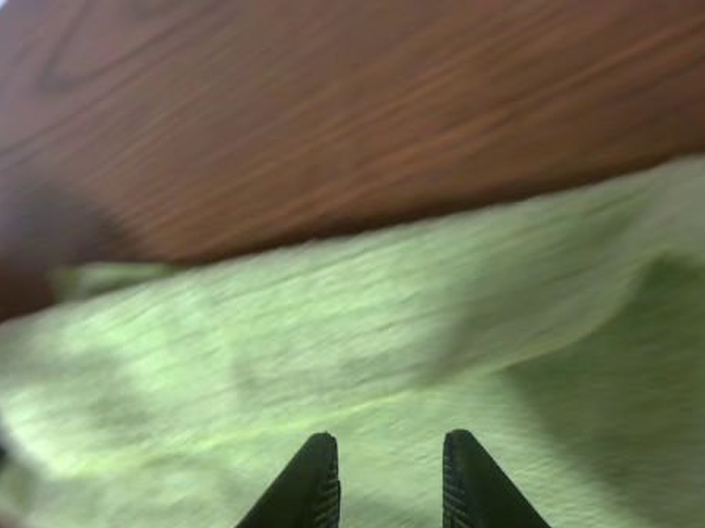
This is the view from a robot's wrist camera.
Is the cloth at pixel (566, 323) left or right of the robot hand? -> Right
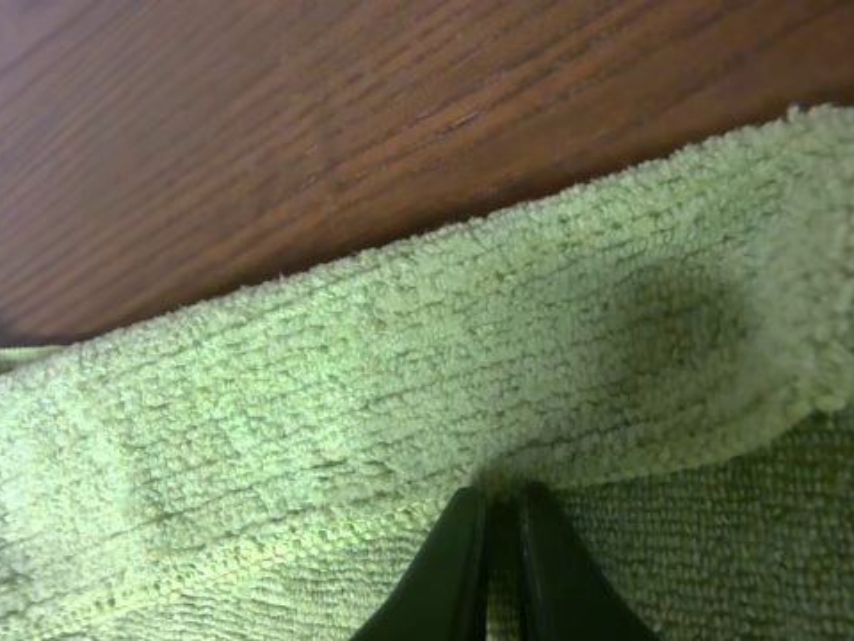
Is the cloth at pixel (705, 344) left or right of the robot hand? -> Right
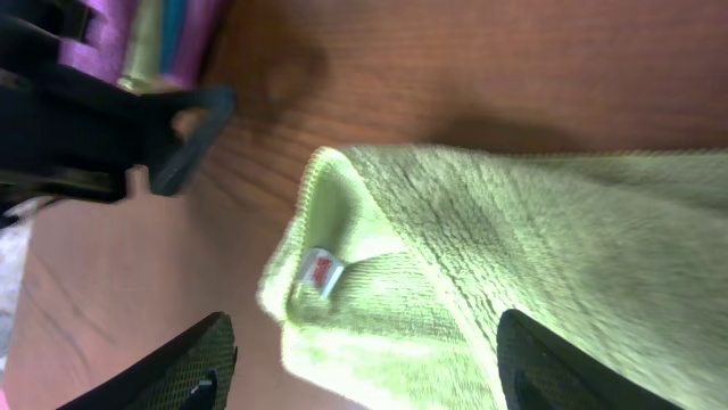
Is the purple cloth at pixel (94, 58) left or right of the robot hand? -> Left
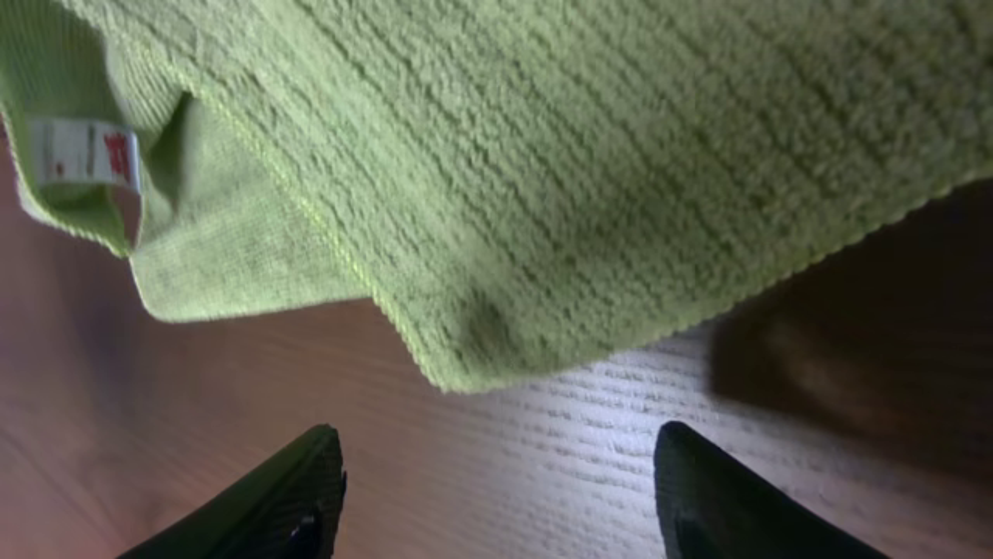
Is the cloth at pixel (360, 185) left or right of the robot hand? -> Left
